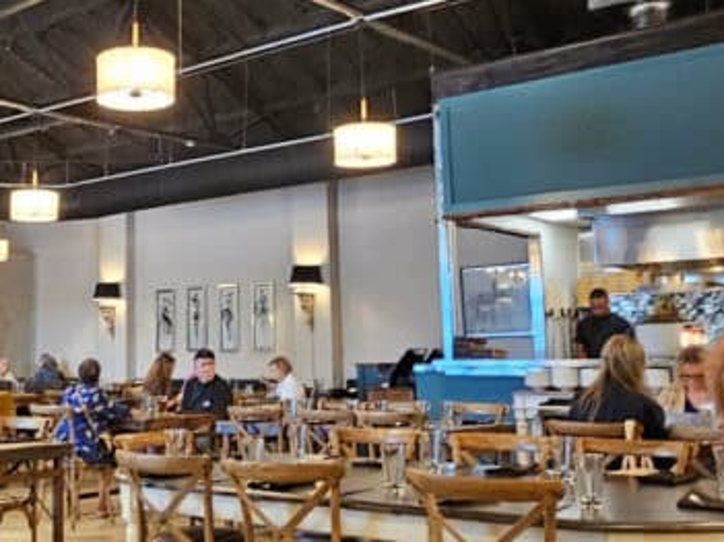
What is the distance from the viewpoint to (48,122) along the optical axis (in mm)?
12159

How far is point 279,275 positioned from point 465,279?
286cm

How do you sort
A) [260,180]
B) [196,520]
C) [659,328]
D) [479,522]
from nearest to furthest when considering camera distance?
[479,522] < [196,520] < [659,328] < [260,180]

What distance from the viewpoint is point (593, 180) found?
26.5 ft

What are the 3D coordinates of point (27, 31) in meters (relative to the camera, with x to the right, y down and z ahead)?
(-4.21, -3.02, 12.16)

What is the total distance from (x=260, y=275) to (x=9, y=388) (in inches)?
155

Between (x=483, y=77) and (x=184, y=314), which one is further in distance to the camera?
(x=184, y=314)

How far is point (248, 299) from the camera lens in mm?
14778

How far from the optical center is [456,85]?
8756 millimetres

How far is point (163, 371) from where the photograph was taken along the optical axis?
9.86m

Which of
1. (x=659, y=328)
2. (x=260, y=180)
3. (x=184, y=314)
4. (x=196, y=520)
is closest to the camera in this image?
(x=196, y=520)

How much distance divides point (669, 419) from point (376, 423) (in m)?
1.76

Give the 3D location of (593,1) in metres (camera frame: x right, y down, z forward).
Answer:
(1.86, -2.21, 8.39)

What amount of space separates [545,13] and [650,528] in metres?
8.04

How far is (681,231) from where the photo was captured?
9.59 meters

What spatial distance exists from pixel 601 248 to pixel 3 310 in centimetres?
1146

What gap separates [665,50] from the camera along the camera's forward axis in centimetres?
787

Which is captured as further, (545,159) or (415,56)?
(415,56)

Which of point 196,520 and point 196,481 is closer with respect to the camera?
point 196,481

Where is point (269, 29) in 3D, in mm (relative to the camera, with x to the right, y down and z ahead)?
(-1055, -2743, 11266)

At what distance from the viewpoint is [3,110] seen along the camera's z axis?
1335 cm

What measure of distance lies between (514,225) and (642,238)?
129cm

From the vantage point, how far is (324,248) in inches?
551
